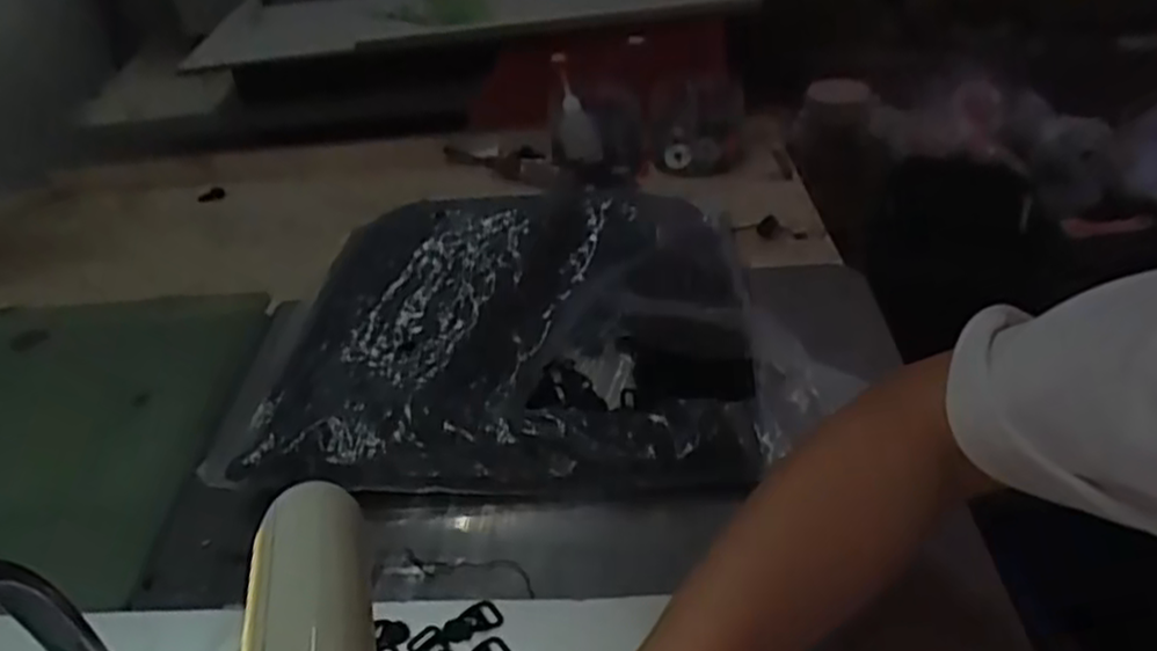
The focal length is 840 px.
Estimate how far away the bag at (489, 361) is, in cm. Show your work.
Endpoints: (221, 430), (776, 430)
Physical size ~ 35.0 cm
Size in the image = 776 - 221 = 555 px
Depth = focal length * physical size / size in the image = 840 * 35.0 / 555 = 53.0 cm
